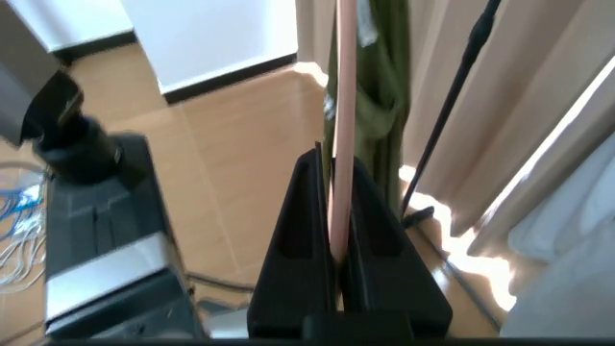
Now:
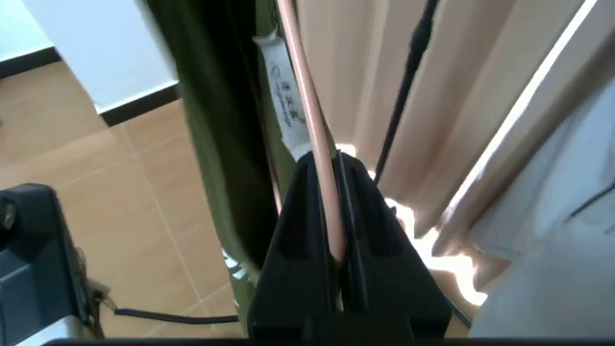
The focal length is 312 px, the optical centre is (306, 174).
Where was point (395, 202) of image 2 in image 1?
[434, 201]
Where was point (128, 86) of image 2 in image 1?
[190, 69]
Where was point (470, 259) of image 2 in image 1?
[508, 263]
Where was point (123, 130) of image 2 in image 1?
[181, 109]
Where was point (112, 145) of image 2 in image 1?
[170, 122]
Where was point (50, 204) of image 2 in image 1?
[145, 151]
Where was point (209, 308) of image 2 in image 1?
[246, 277]
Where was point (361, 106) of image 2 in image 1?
[411, 101]
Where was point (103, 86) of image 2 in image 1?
[170, 68]
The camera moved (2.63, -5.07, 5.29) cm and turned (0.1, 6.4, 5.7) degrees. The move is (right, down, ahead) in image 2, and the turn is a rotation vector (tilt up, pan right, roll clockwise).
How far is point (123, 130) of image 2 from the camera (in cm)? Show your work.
In image 1: (181, 109)
Lens distortion: small
Without the rotation = (181, 109) rotated by (-0.1, -6.4, -5.7) degrees = (132, 121)
Shift in x = 132 - 123 = 9 px, too small to triangulate
Depth by eye ~ 155.3 cm
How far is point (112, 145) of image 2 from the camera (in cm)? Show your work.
In image 1: (170, 122)
Lens distortion: small
Without the rotation = (170, 122) rotated by (-0.1, -6.4, -5.7) degrees = (121, 136)
Shift in x = 121 - 112 = 9 px, too small to triangulate
Depth by eye ~ 149.5 cm
